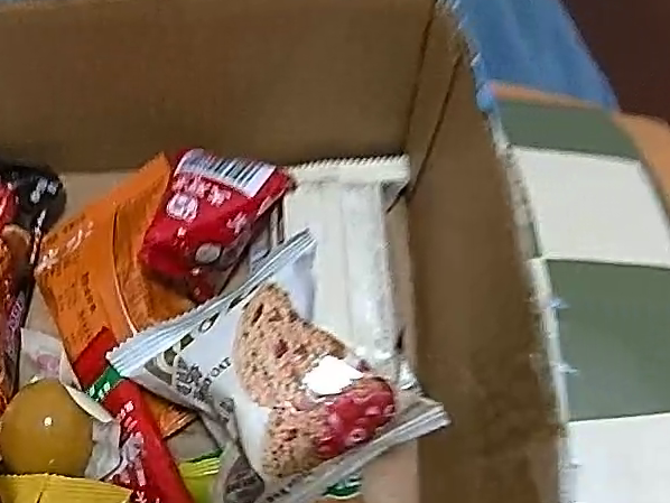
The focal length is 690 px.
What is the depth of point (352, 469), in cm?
21.9
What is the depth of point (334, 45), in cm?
24.8
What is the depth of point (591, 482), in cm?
24.4
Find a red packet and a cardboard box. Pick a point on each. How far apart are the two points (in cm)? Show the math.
Red packet: pixel (214, 199), depth: about 25.4 cm
Cardboard box: pixel (284, 73), depth: about 26.3 cm
Gap across the image: about 6.0 cm
Depth gap = 26.3 - 25.4 = 0.9 cm
Straight-line distance = sqrt(gap across the image^2 + depth gap^2) = sqrt(6.0^2 + 0.9^2) = 6.1 cm
